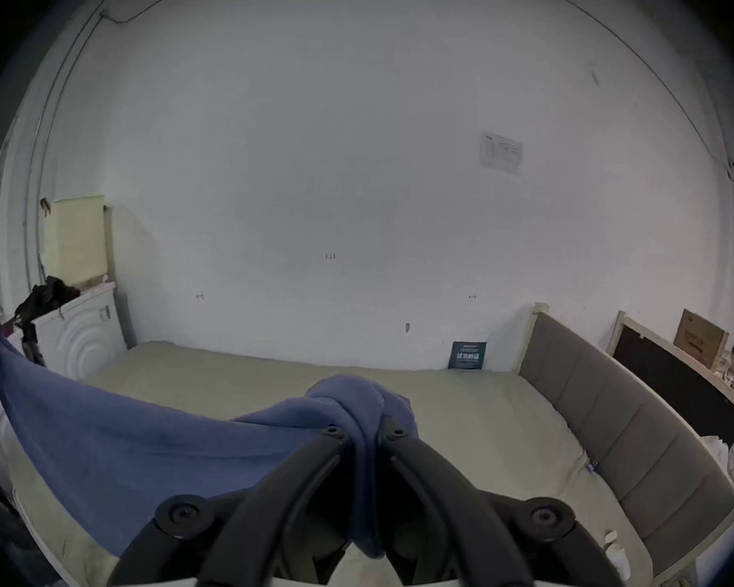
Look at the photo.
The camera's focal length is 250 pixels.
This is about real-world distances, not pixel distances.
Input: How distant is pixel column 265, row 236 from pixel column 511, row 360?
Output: Roughly 130.0 cm.
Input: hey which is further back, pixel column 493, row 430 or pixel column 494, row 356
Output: Pixel column 494, row 356.
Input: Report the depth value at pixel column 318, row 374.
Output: Roughly 97.4 cm.
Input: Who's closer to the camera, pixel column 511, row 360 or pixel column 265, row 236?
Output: Pixel column 265, row 236.
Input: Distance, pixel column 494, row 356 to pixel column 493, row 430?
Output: Roughly 50.6 cm.
